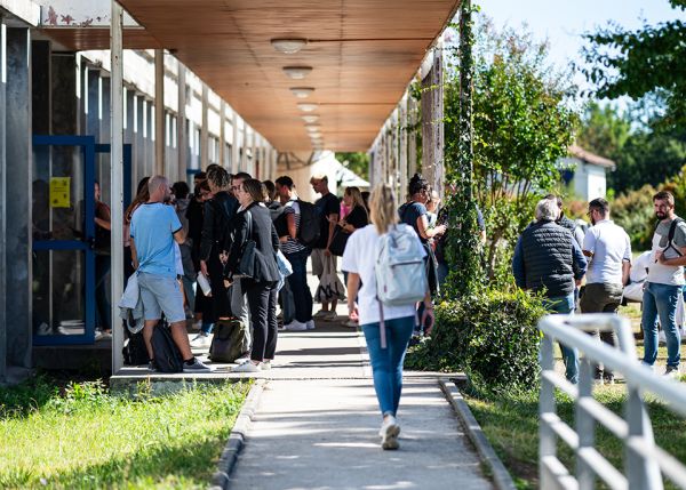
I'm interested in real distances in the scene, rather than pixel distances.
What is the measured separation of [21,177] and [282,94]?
9145 mm

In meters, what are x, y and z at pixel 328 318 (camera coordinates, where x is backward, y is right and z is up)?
(-18.22, -0.20, -1.04)

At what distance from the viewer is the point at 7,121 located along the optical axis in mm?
14203

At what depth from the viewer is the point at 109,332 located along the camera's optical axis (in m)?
15.3

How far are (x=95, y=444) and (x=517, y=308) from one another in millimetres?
4266

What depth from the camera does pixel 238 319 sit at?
1252cm

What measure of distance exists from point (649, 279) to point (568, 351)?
1.76 metres

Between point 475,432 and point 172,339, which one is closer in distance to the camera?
point 475,432

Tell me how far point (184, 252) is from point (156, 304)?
407cm

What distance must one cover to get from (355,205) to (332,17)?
12.1 feet

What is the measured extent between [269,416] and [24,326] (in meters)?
5.35

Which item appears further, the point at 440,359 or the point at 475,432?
the point at 440,359

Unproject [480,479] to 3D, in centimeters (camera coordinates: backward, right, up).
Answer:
(-755, 81, -138)

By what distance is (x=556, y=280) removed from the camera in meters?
12.1

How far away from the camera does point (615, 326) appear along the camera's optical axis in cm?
520

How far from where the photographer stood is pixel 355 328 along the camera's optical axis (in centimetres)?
1688

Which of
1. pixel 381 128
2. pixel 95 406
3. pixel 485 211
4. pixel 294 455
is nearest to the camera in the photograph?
pixel 294 455

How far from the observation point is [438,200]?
564 inches

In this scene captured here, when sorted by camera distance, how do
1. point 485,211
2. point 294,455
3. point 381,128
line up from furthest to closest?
point 381,128
point 485,211
point 294,455

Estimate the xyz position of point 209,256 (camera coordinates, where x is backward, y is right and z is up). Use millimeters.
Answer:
(-13312, -1380, -118)

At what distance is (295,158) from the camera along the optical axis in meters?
54.2

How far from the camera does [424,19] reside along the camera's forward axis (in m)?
13.4

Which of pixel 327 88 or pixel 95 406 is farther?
pixel 327 88
